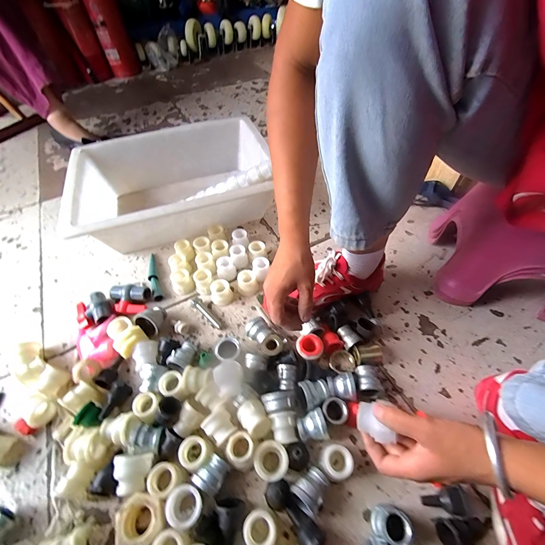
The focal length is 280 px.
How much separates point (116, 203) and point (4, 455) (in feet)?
1.89

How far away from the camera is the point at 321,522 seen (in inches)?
13.67

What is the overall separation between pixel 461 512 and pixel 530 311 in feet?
1.26

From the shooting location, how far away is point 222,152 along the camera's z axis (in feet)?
2.60

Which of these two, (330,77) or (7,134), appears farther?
(7,134)

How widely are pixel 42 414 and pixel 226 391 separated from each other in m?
0.29

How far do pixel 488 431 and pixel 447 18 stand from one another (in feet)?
1.05

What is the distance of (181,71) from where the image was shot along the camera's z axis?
1328 mm

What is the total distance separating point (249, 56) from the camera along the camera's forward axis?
1514 millimetres

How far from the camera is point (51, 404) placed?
0.42 meters

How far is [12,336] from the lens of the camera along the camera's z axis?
519mm

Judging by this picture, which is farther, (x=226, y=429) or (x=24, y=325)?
(x=24, y=325)

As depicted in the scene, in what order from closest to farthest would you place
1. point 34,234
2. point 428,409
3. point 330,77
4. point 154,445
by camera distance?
point 330,77, point 154,445, point 428,409, point 34,234

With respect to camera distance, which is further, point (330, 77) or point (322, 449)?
point (322, 449)

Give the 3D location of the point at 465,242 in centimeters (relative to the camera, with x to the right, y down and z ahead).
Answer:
(34.1, -5.3, 49.0)

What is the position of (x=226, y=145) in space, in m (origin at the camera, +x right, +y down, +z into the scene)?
(-0.130, -0.358, 0.783)

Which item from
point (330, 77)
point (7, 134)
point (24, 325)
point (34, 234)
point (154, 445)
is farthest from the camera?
point (7, 134)

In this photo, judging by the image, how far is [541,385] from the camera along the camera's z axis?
0.26 metres

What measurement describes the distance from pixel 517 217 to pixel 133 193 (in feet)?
2.68

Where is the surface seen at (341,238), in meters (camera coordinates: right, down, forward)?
(0.087, -0.043, 0.350)

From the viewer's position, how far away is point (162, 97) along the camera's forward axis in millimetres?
1153

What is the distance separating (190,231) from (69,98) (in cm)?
106.9

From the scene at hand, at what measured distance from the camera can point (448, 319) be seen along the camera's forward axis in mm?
520
